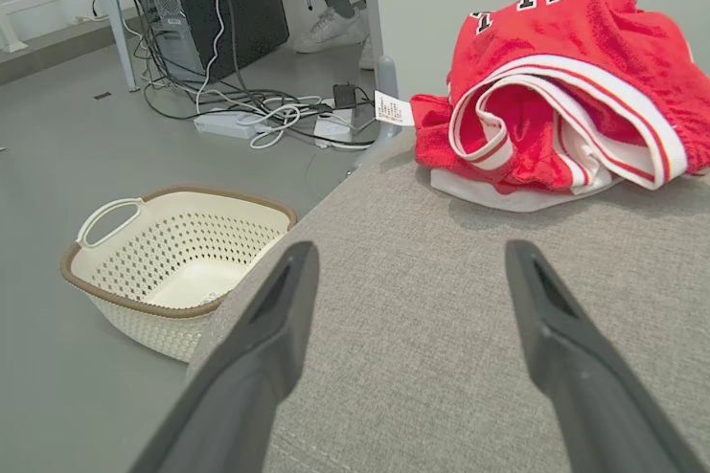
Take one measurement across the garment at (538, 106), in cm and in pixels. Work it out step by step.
True size: about 16.7 cm
Opposite edges: (416, 145), (691, 58)
Apparent size = sqrt((691 - 416)^2 + (145 - 58)^2) = 288 px
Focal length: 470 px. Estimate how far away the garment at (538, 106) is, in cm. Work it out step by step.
Depth = focal length * true size / apparent size = 470 * 16.7 / 288 = 27.3 cm
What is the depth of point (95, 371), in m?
0.60
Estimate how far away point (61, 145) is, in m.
1.19
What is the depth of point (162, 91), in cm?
144.7
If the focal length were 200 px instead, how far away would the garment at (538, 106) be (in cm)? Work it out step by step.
Depth = focal length * true size / apparent size = 200 * 16.7 / 288 = 11.6 cm
